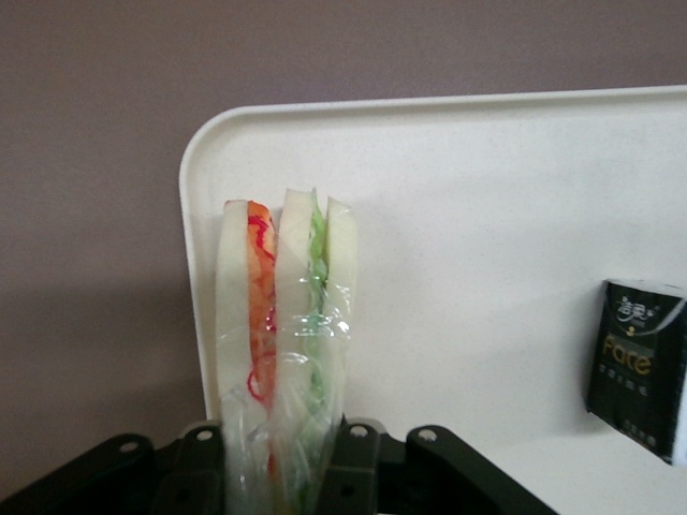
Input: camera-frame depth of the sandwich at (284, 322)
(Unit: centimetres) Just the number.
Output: 13.4
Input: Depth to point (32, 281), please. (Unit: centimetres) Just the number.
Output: 19.7
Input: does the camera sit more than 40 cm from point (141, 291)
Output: no
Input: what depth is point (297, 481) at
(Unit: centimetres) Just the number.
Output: 8.9
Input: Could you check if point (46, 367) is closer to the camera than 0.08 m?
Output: no
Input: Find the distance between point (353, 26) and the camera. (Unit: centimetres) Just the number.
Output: 19.7
